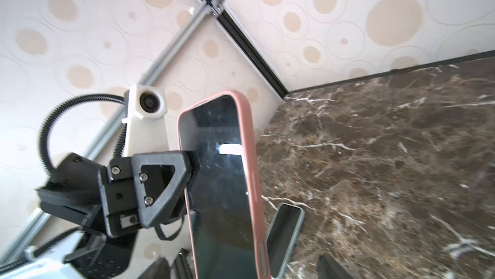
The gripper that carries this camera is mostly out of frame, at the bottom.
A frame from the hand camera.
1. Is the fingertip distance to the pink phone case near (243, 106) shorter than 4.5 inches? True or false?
True
